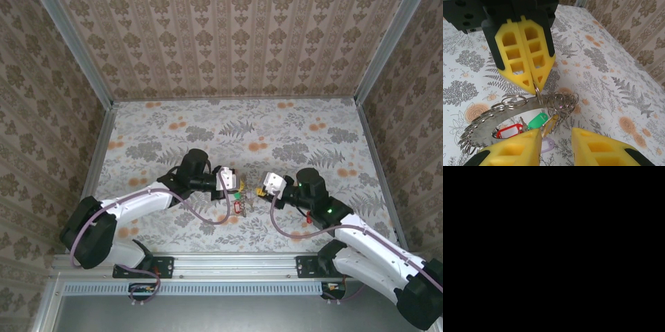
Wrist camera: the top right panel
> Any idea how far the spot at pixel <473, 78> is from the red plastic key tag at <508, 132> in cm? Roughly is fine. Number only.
14
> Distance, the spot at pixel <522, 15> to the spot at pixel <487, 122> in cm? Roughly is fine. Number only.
10
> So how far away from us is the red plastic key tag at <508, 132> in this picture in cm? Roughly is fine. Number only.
24
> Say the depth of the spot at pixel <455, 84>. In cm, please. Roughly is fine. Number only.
27
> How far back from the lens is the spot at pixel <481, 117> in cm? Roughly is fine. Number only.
12
